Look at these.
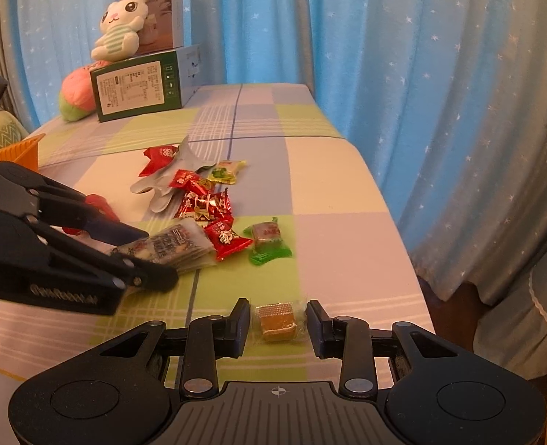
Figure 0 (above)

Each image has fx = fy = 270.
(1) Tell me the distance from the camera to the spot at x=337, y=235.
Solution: 234 millimeters
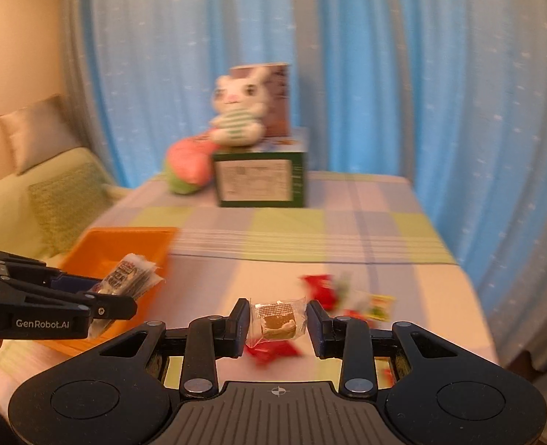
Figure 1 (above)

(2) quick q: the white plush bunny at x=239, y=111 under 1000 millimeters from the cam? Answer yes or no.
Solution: yes
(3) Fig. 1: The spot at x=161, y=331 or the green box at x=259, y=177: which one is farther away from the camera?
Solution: the green box at x=259, y=177
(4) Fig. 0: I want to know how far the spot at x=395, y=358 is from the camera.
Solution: 76 millimeters
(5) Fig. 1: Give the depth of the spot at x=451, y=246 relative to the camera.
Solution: 801 millimeters
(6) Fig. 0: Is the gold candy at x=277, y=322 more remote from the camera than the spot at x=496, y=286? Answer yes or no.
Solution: no
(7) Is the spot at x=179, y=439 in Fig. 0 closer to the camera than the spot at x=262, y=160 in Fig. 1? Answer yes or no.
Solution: yes
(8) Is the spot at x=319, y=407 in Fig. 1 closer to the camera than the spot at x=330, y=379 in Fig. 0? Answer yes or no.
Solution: yes
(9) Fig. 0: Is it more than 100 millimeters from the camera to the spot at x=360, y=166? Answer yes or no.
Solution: yes
